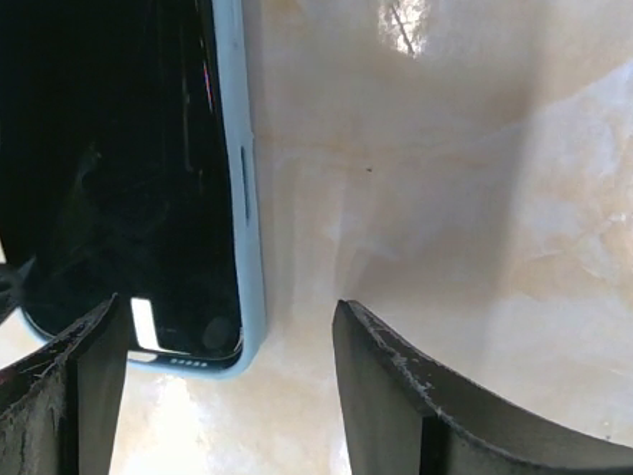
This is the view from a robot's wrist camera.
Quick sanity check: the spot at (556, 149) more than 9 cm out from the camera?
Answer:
Yes.
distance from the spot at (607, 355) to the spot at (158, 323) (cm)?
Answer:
11.0
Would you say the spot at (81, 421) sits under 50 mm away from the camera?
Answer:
No.
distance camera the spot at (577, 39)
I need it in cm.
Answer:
12.3
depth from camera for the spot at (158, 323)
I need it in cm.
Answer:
16.7
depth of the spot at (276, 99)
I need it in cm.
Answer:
14.3
